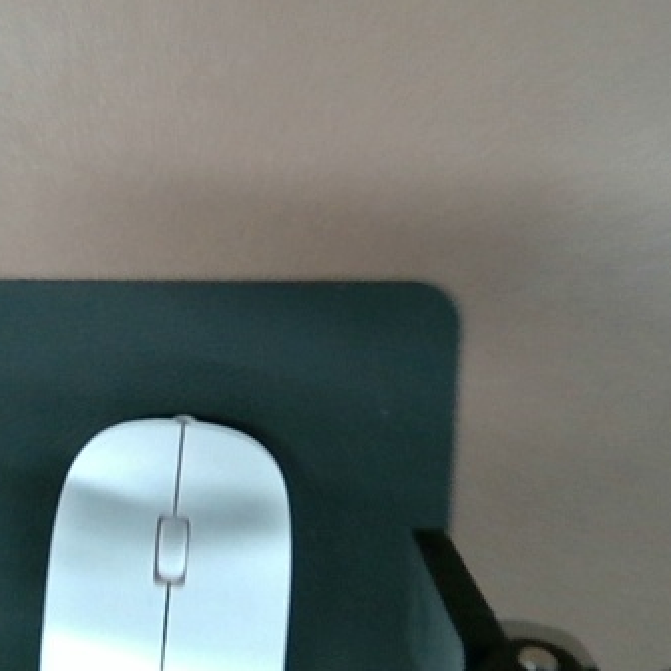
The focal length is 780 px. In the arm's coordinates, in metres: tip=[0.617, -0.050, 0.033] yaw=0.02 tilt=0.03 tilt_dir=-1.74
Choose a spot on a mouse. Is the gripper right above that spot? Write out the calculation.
Mouse: at (171, 521)
Spot straight below the gripper: (182, 528)
Gap right in the image ~ -0.002 m
Gap up in the image ~ 0.001 m
Image right, in the arm's axes = (cos(yaw), sin(yaw)) = (cos(0.02), sin(0.02)) = (1.000, 0.020)
Image up, in the arm's axes = (-sin(yaw), cos(yaw)) = (-0.020, 1.000)
Move = gap right * image right + gap up * image up = -0.002 * (1.000, 0.020) + 0.001 * (-0.020, 1.000) = (-0.002, 0.001) m
Target = tip + move = (0.617, -0.050) + (-0.002, 0.001) = (0.615, -0.049) m
Distance to move = sqrt((-0.002)**2 + 0.001**2) = 0.002 m
Lined up (within 0.02 m)? 0.002 < 0.02, so yes
